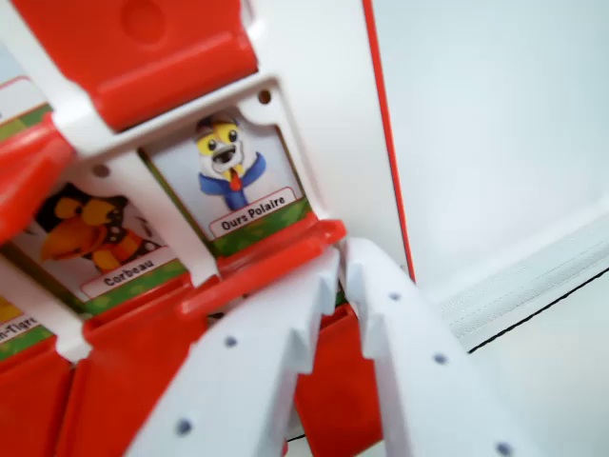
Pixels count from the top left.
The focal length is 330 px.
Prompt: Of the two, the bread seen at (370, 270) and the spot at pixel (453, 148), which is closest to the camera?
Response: bread not found

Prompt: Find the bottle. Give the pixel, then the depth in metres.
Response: not visible

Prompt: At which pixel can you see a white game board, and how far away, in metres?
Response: (328, 114), 0.063 metres

